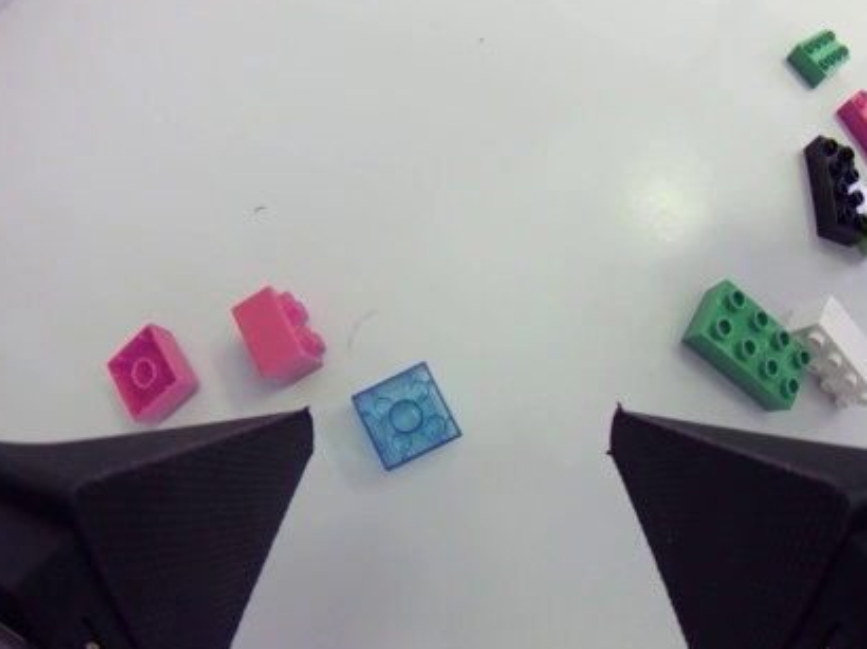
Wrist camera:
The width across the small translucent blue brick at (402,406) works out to 31 millimetres.
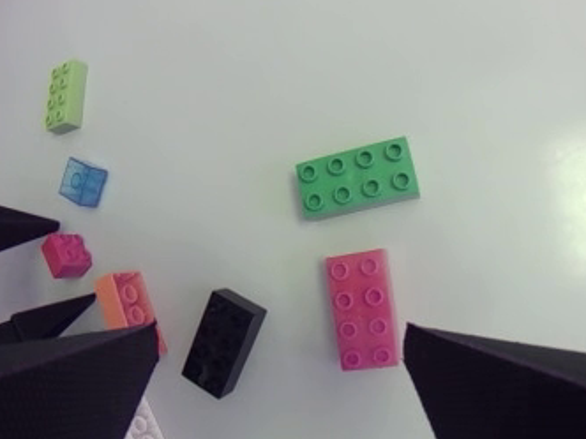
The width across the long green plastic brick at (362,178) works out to 32 millimetres.
